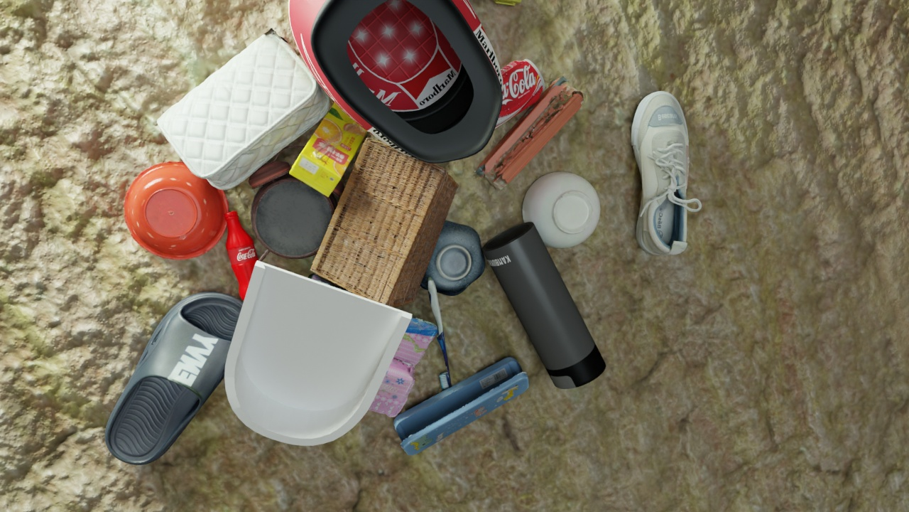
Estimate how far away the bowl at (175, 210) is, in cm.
84.0
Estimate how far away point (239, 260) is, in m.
0.851
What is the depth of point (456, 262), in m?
0.892
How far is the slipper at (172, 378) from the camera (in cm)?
85.1
